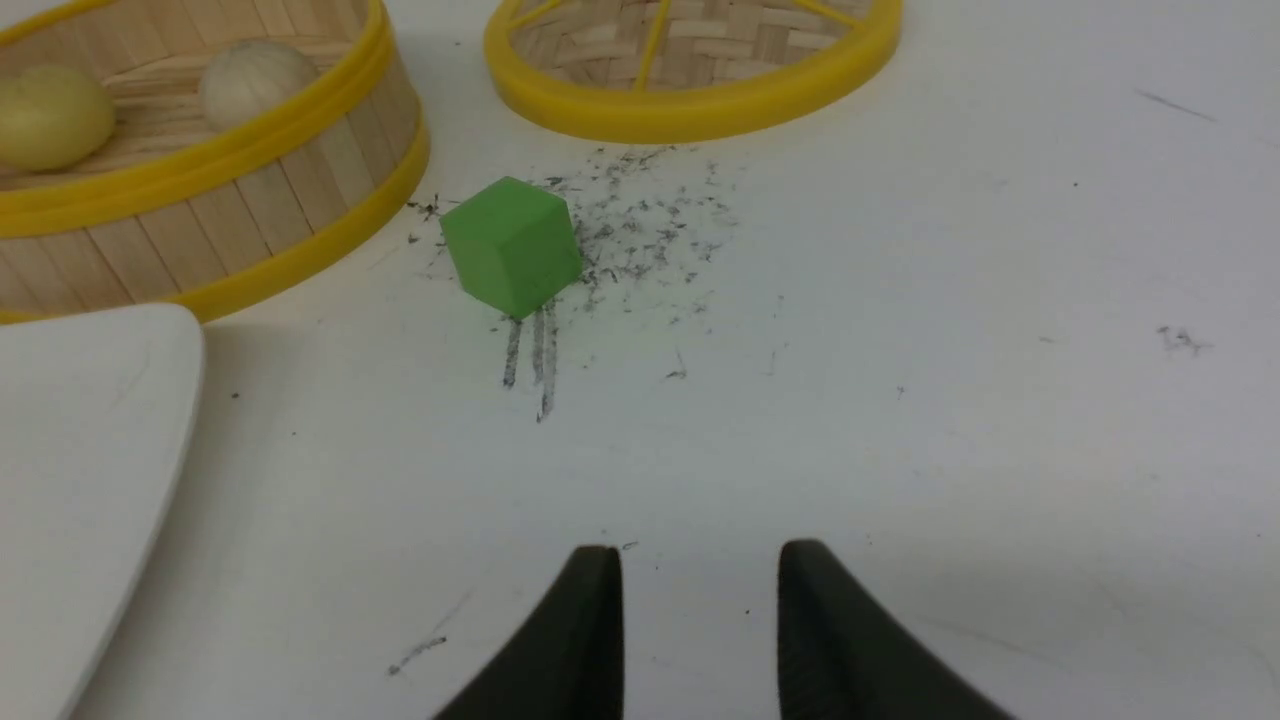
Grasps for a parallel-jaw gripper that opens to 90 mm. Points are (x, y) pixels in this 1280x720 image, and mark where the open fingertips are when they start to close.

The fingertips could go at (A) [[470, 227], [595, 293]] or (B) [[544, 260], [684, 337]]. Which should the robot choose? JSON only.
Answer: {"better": "A", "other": "finger_hits_object"}

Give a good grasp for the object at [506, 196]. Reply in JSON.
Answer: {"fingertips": [[404, 278], [634, 267]]}

